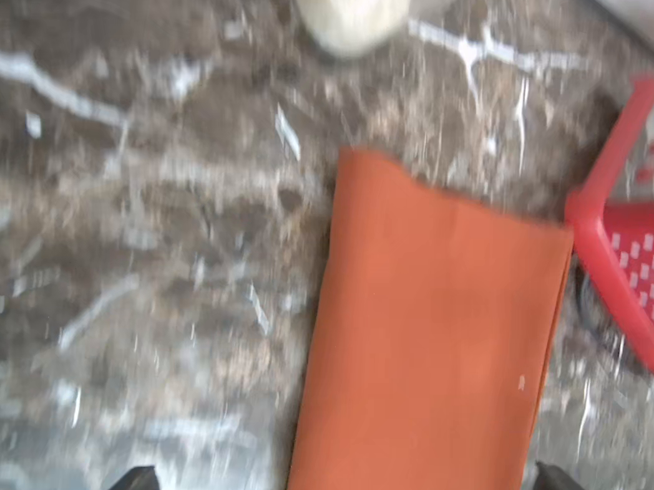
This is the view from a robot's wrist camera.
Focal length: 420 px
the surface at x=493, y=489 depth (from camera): 315 millimetres
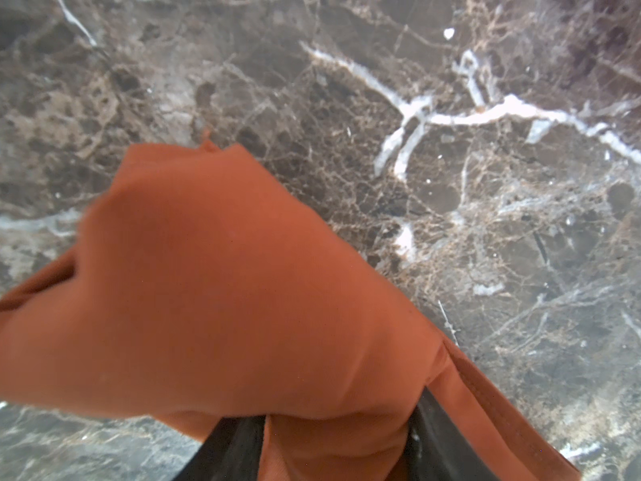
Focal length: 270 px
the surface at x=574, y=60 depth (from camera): 111 millimetres
